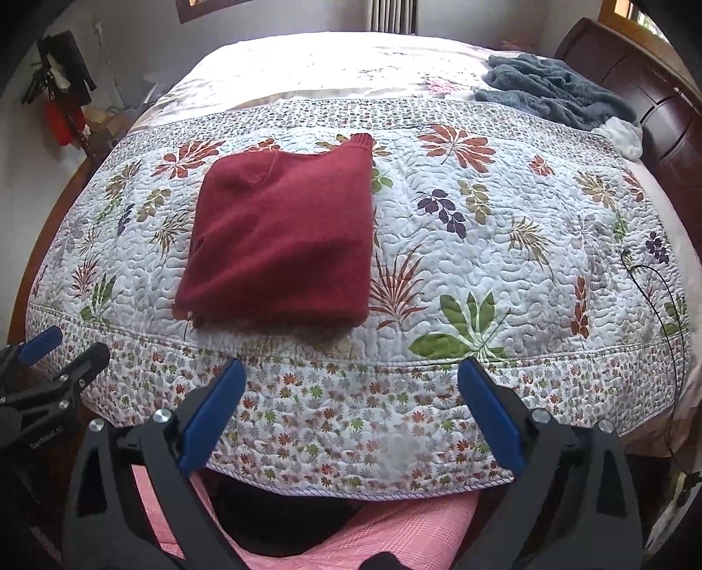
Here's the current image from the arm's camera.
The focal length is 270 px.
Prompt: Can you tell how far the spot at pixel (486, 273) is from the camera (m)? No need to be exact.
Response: 0.28 m

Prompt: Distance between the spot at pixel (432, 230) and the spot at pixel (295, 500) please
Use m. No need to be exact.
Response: 0.34 m

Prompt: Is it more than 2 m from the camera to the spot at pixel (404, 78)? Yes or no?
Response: no

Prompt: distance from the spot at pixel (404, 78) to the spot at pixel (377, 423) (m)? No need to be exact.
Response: 0.85 m

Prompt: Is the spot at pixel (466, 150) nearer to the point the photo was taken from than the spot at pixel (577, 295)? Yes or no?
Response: no

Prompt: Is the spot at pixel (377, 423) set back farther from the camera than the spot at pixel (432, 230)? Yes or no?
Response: no

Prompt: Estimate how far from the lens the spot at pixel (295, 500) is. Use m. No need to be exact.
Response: 0.20 m

